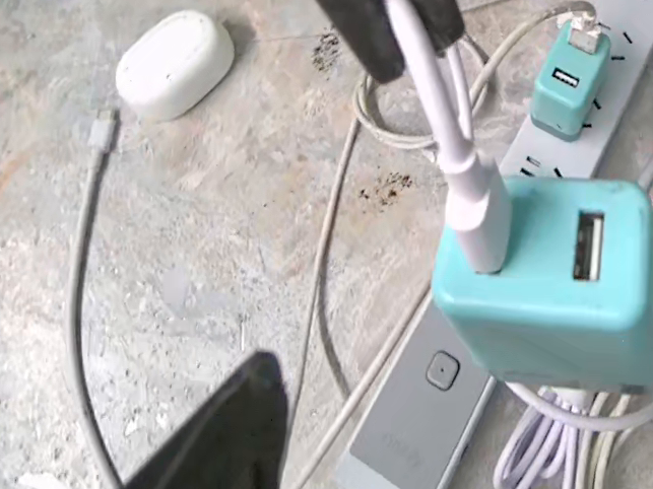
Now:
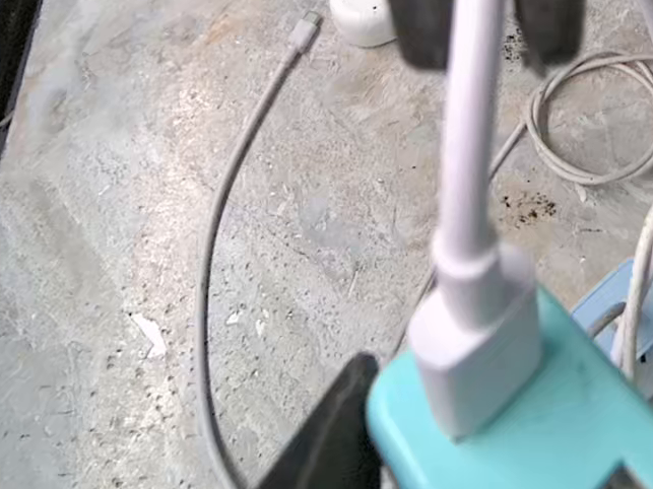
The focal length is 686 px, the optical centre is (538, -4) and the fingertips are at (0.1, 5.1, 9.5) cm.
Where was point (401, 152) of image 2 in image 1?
[248, 198]
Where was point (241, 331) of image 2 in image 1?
[144, 433]
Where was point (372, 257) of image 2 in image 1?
[252, 303]
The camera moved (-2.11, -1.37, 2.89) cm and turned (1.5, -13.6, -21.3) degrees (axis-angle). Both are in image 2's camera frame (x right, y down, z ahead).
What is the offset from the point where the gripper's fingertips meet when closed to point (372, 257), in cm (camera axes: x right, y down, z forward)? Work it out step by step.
Match in image 1: (252, 303)
Lens distortion: small
With the camera's turn undone = (252, 303) rotated by (-1.5, 13.6, 21.3) degrees = (338, 210)
Parallax in y = 210 - 257 = -47 px
Pixels from centre = 210 - (-4) = 214 px
Depth = (focal length * move down - pixels from centre * move ahead) / parallax = (686 * (-1.37) - 214 * 2.89) / (-47) = (-939.82 - 618.46) / (-47) = -1558.28 / (-47) = 33.2 cm
Right of the camera ≈ -8.1 cm
Down from the camera ≈ 11.8 cm
From the fingertips = (right, down, depth) - fingertips = (-8.1, 11.8, 33.2) - (0.1, 5.1, 9.5) = (-8.2, 6.7, 23.7) cm
Between the fingers? no
